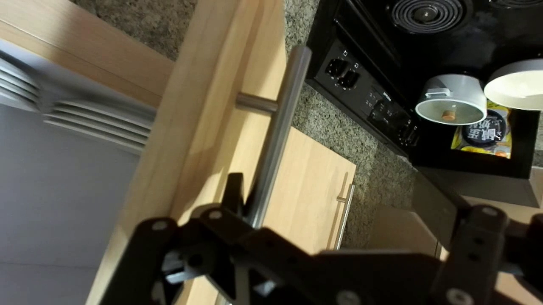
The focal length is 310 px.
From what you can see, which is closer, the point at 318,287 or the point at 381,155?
the point at 318,287

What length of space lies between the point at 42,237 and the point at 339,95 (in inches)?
32.07

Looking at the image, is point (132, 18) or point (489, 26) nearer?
point (132, 18)

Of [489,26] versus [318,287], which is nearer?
[318,287]

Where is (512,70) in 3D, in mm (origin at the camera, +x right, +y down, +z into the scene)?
(761, -265, 993)

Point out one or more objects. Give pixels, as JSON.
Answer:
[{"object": "handle", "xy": [288, 89]}]

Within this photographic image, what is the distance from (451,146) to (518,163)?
0.245m

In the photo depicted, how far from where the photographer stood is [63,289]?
0.474 meters

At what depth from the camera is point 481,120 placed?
128.5 centimetres

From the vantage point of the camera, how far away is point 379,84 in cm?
110.8

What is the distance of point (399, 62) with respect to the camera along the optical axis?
1.175m

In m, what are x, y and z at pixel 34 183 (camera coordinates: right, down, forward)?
(-0.388, 0.050, 0.507)

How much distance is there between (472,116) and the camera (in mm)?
1185

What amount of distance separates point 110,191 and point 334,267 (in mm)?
603

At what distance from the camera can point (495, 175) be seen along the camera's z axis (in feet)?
4.046

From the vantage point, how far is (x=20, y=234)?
1.638 feet

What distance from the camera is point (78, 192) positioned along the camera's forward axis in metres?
0.551

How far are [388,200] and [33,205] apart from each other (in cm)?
128.1
